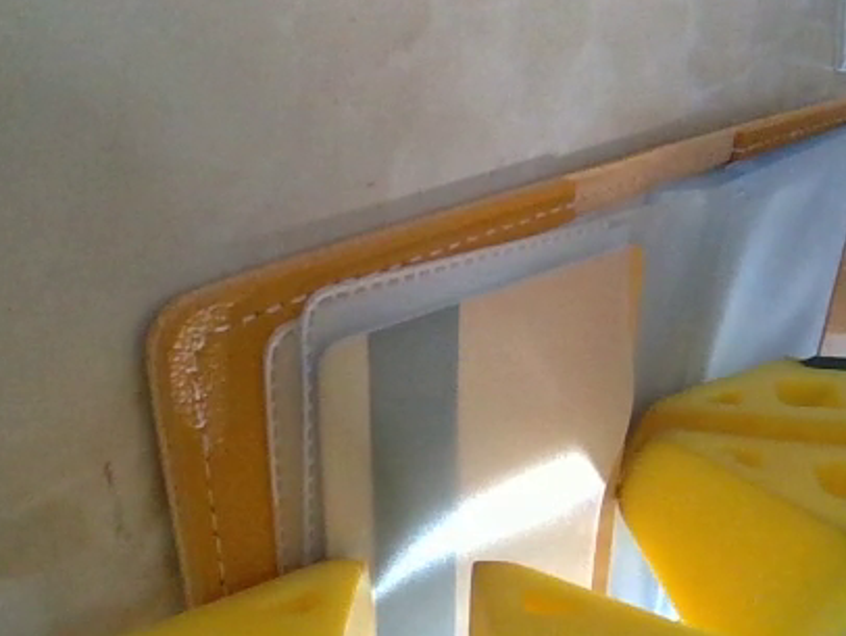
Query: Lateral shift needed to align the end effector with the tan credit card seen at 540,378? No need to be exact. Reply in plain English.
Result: From here, 16 mm right.
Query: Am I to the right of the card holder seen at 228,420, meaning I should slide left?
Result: yes
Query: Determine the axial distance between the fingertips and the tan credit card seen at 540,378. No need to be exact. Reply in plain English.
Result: Around 23 mm forward.
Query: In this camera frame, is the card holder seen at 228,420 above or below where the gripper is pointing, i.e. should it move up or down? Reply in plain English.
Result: Direction: up.
